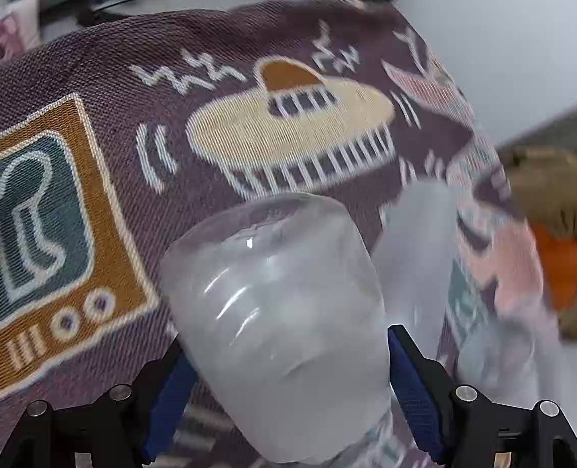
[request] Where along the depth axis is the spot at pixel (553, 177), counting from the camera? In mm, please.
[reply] 624 millimeters
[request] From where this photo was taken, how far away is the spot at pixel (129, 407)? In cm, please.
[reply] 6.5 centimeters
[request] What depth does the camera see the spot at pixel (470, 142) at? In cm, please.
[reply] 32.9 centimeters
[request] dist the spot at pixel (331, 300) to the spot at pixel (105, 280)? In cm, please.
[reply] 16.3 centimeters
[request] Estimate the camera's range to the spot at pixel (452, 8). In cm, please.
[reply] 110.8 centimeters
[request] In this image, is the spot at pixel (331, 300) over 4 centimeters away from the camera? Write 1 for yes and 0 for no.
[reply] 1
